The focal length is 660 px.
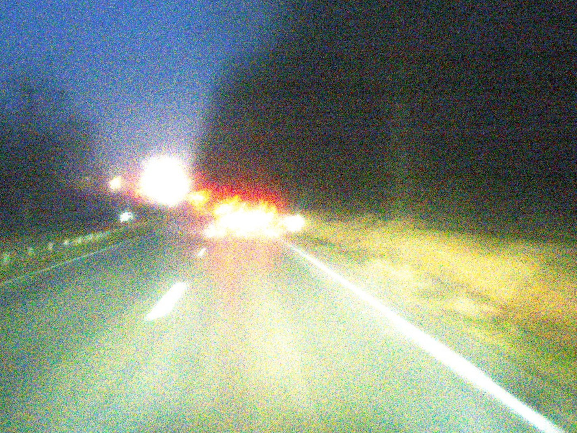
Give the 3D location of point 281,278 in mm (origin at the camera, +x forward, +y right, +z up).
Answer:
(14653, -166, -1300)

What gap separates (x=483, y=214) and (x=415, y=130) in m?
6.87

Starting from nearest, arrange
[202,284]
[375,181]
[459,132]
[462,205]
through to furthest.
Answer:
[202,284], [462,205], [459,132], [375,181]

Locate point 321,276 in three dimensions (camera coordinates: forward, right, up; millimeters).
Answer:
(14437, 717, -1250)

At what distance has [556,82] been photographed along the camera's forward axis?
604 inches

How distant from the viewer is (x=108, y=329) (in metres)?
8.34

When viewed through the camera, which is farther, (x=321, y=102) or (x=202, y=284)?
(x=321, y=102)

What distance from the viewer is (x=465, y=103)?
2088 cm

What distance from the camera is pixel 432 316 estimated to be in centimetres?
917

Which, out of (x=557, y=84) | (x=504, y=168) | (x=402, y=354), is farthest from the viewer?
(x=504, y=168)

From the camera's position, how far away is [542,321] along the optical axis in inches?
319

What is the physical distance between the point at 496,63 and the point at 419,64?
653cm

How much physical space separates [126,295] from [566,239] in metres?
7.96

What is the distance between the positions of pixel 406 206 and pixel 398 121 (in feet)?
9.94

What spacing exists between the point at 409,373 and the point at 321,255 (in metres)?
14.3

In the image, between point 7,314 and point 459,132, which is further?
point 459,132

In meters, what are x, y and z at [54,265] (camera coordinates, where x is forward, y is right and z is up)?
(17.15, -6.15, -1.24)

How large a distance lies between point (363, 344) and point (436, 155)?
60.2 feet

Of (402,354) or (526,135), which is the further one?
(526,135)

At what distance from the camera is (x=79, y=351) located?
23.1 feet

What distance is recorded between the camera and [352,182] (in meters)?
43.6

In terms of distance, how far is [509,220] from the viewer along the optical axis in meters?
16.1

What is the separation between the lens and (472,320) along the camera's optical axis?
329 inches
